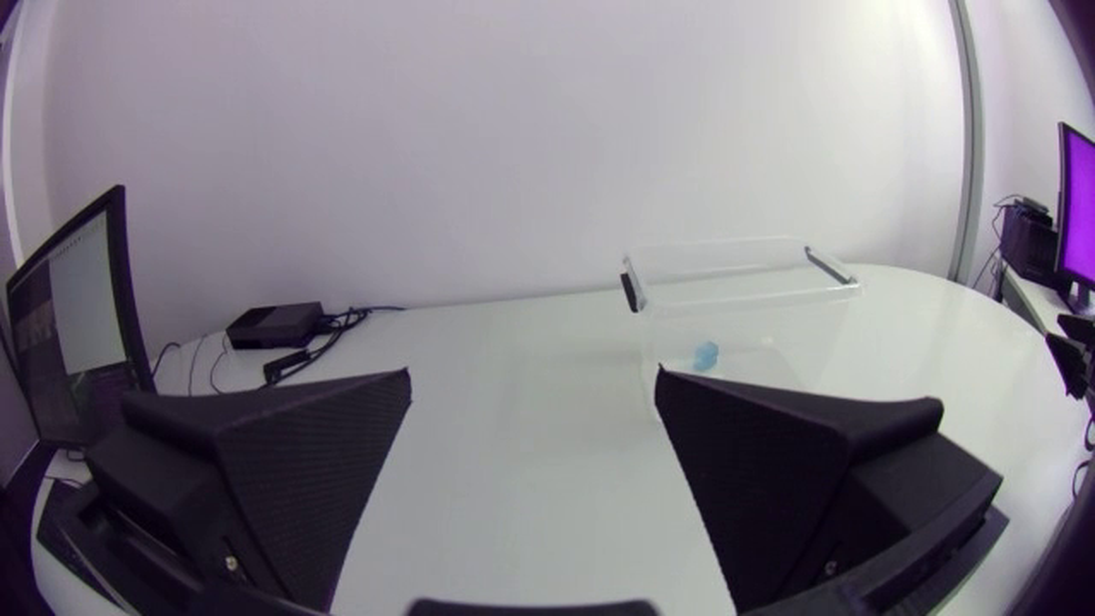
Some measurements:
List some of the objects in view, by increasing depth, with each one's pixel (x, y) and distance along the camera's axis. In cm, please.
clear plastic box: [770, 312], 33.7 cm
blue object: [705, 358], 38.0 cm
black electronic box: [291, 325], 69.0 cm
black cable: [341, 322], 79.2 cm

